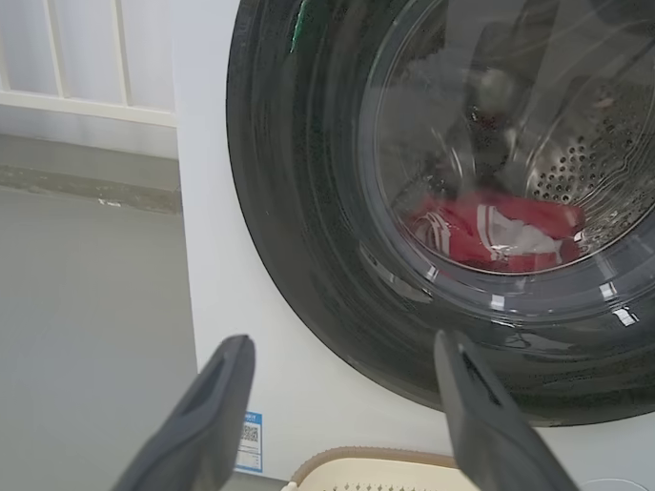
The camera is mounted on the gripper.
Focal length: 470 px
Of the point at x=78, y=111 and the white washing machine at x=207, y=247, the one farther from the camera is the point at x=78, y=111.
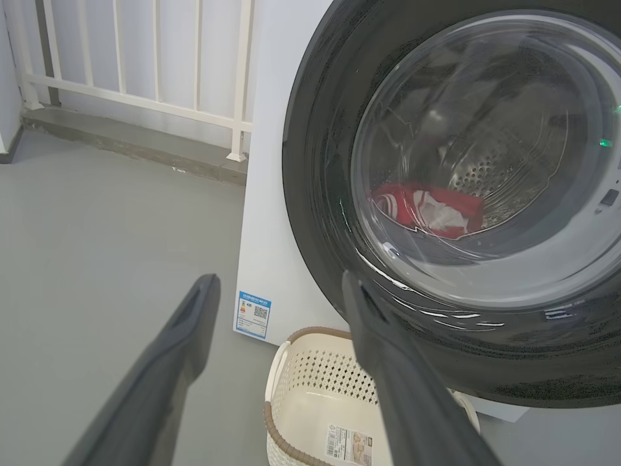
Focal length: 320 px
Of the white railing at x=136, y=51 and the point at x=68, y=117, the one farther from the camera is the point at x=68, y=117.
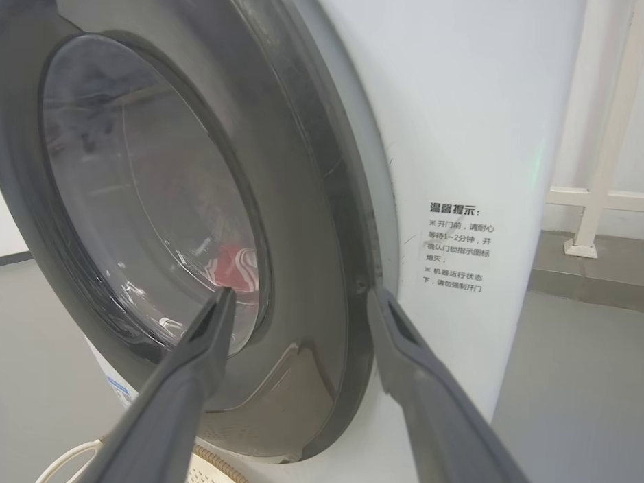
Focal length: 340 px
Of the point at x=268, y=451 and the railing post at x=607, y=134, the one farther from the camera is the railing post at x=607, y=134.
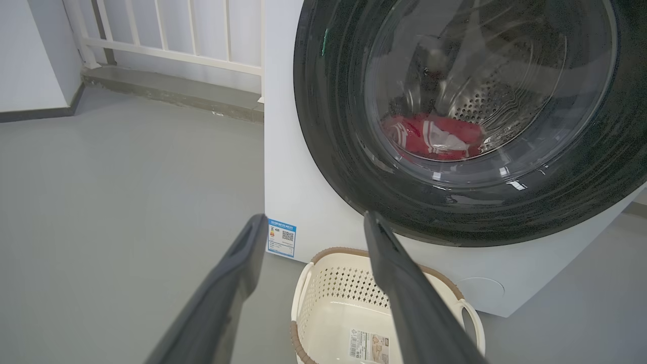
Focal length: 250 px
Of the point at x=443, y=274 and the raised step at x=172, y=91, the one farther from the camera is the raised step at x=172, y=91.
